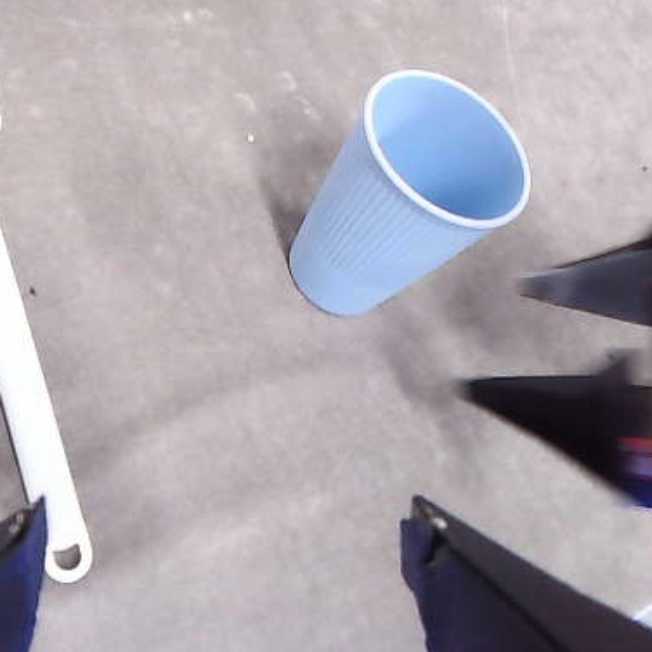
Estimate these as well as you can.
To get the tool pointing straight at the cup at 429,174, which way do I go and by how much? Answer in centimeters.
Right 9.8 cm / up 2.5 cm
how far left-right is the handle at 19,382 relative to the hand
Answer in centimeters.
Left 8.7 cm
After a 40 cm push forward along its pointing axis, is the end effector still shy of the handle at 19,382? Return a boolean.
False
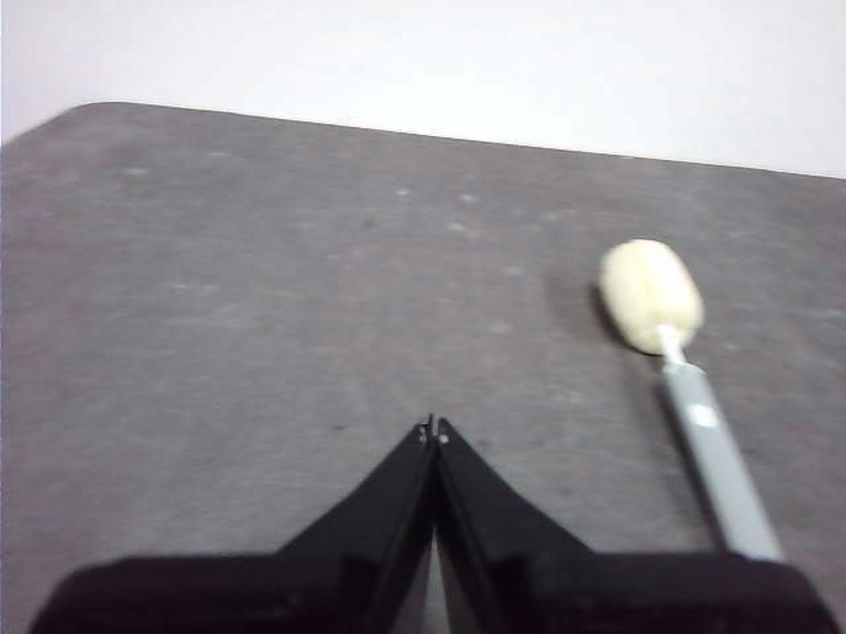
To get the tool pointing straight at the grey handle at 730,488, which way do I go and by how much? Answer in centimeters.
Right 13.7 cm / down 9.9 cm
After a 19 cm push forward along its pointing axis, is the end effector still shy of the grey handle at 730,488? Return a boolean.
False
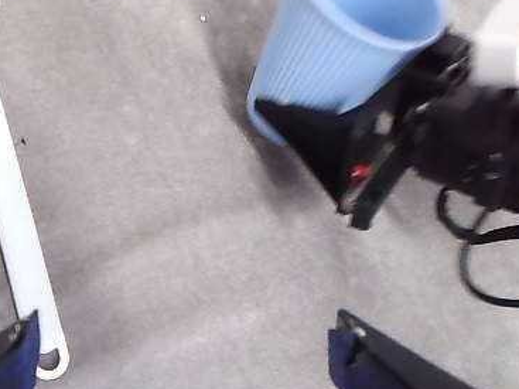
To get the tool pointing straight at the blue ribbed cup at 364,6, which way do I go and by how much? Answer in centimeters.
Right 10.1 cm / up 4.9 cm
After a 40 cm push forward along its pointing axis, is the end effector still shy of the handle at 9,202? Return a boolean.
False
